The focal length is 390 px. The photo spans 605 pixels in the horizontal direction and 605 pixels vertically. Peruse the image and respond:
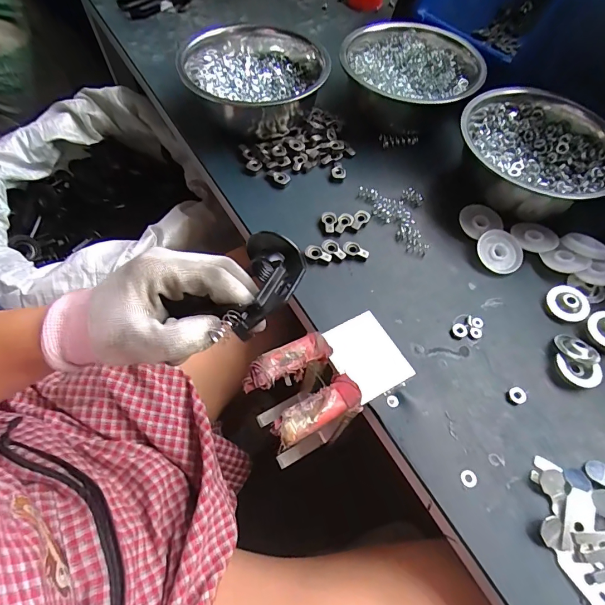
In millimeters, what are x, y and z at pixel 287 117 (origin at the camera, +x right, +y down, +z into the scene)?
(-19, -231, 482)

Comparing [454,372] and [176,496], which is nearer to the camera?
[454,372]

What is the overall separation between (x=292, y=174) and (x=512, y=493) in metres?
0.40

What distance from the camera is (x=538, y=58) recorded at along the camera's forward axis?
45.9cm

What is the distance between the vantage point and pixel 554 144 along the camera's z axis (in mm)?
462

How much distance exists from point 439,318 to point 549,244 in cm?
15.8

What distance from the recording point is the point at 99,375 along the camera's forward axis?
42.5 centimetres

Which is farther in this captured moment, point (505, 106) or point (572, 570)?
point (505, 106)

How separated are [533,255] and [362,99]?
0.927ft

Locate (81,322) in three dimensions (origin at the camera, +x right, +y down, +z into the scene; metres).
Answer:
(-0.138, 0.012, 0.249)

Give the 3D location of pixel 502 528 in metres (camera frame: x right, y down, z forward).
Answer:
(0.153, 0.172, 0.299)

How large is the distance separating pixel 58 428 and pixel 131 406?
0.243ft

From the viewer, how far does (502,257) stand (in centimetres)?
41.6

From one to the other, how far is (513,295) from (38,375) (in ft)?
1.42

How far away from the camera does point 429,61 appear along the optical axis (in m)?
0.51

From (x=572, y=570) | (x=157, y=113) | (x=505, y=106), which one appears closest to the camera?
(x=572, y=570)

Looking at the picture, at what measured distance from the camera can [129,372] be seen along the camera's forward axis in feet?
1.41

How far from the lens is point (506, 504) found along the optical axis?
30.6 centimetres

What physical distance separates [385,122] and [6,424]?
0.53 meters

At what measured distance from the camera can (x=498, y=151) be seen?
45.0 cm

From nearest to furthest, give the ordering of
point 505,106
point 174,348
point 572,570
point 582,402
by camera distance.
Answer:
point 174,348
point 572,570
point 582,402
point 505,106

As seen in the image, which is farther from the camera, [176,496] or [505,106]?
[505,106]

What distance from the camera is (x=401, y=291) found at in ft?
1.32
